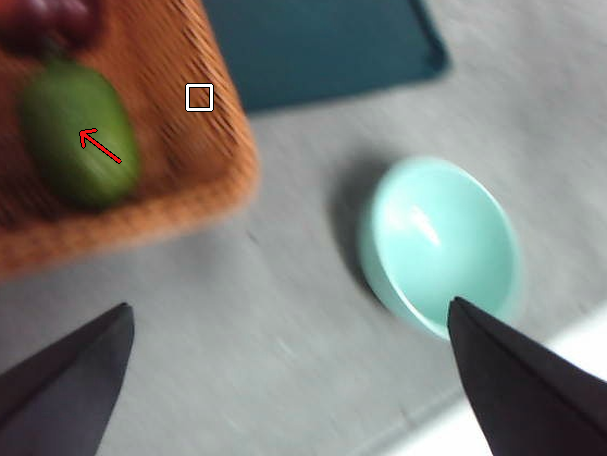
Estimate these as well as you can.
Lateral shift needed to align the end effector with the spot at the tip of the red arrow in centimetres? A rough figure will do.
For the spot at the tip of the red arrow: 11 centimetres to the left.

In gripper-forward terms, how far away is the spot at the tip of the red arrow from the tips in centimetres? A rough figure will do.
Close to 14 centimetres.

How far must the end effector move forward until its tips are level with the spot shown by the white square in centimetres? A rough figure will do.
Around 20 centimetres forward.

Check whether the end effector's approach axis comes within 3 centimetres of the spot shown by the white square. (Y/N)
N

